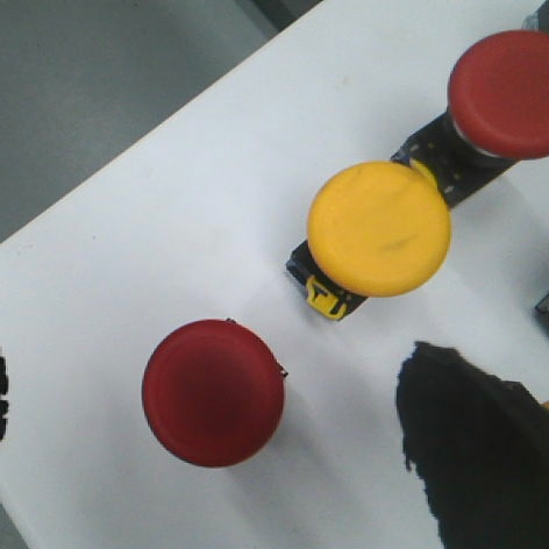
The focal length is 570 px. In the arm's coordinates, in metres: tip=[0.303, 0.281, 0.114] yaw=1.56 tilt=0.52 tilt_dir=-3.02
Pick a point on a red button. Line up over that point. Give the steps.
Red button: pixel (213, 390)
Where the gripper would land: (209, 402)
Error right in the image ≈ 0.001 m
Error up in the image ≈ 0.004 m
Image right, in the arm's axes = (cos(yaw), sin(yaw)) = (cos(1.56), sin(1.56)) = (0.011, 1.000)
Image up, in the arm's axes = (-sin(yaw), cos(yaw)) = (-1.000, 0.011)
Move = error right · image right + error up · image up = 0.001 · (0.011, 1.000) + 0.004 · (-1.000, 0.011) = (-0.004, 0.001) m
Goal = tip + move = (0.303, 0.281) + (-0.004, 0.001) = (0.299, 0.282) m
Length of the move = √((-0.004)² + 0.001²) = 0.004 m
Lined up before the move (within 0.02 m)? 0.004 < 0.02, so yes
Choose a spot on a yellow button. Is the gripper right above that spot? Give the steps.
Yellow button: pixel (379, 218)
Where the gripper would land: (209, 402)
Error right in the image ≈ 0.044 m
Error up in the image ≈ 0.051 m
Image right, in the arm's axes = (cos(yaw), sin(yaw)) = (cos(1.56), sin(1.56)) = (0.011, 1.000)
Image up, in the arm's axes = (-sin(yaw), cos(yaw)) = (-1.000, 0.011)
Move = error right · image right + error up · image up = 0.044 · (0.011, 1.000) + 0.051 · (-1.000, 0.011) = (-0.051, 0.045) m
Goal = tip + move = (0.303, 0.281) + (-0.051, 0.045) = (0.252, 0.326) m
Length of the move = √((-0.051)² + 0.045²) = 0.068 m
Lined up (within 0.02 m)? 0.068 ≥ 0.02, so no
